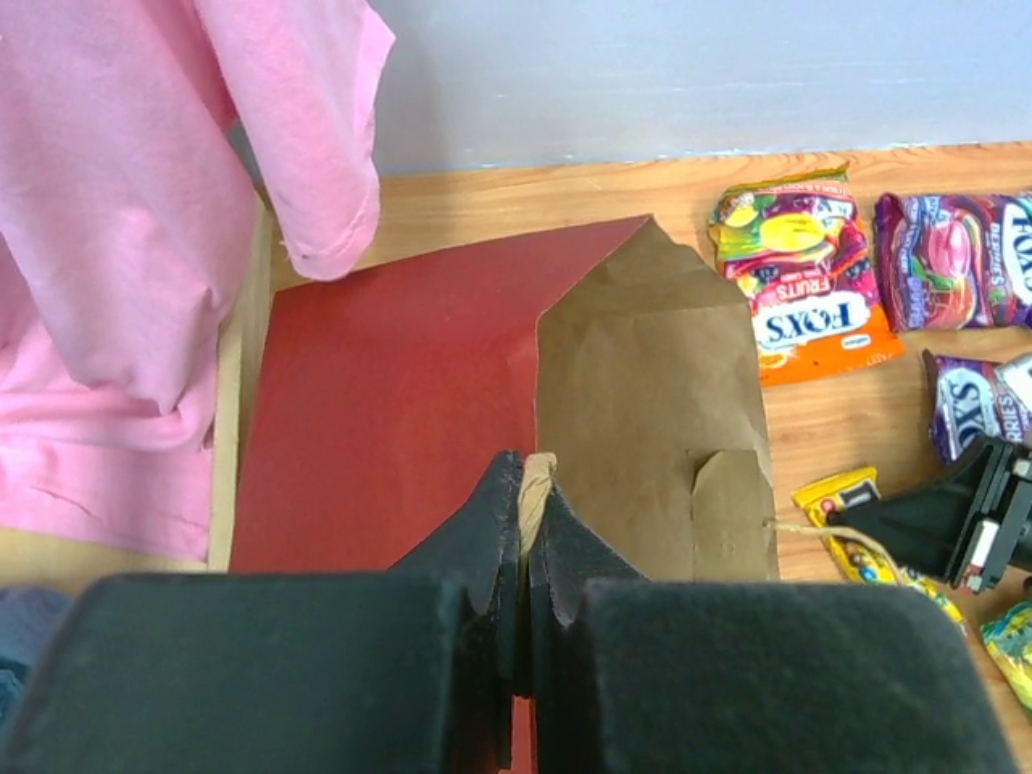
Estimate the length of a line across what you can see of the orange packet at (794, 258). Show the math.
Real size ≈ 16.5 cm
Edges: (769, 181), (831, 372)
Size in pixels = sqrt((831 - 769)^2 + (372 - 181)^2) = 201 px
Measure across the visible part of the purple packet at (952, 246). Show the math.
Real size ≈ 11.6 cm
Edges: (952, 195), (952, 329)
Size in pixels = 329 - 195 = 134 px
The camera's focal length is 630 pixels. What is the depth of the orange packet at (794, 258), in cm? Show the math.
Distance = focal length * real size / size in pixels = 630 * 16.5 / 201 = 51.7 cm
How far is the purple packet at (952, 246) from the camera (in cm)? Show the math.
Distance = focal length * real size / size in pixels = 630 * 11.6 / 134 = 54.5 cm
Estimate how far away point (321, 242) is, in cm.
30.7
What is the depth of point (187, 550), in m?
0.439
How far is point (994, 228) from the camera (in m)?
0.524
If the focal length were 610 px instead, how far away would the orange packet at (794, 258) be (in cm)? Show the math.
Distance = focal length * real size / size in pixels = 610 * 16.5 / 201 = 50.1 cm
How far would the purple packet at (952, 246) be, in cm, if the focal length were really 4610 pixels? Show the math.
Distance = focal length * real size / size in pixels = 4610 * 11.6 / 134 = 399.1 cm
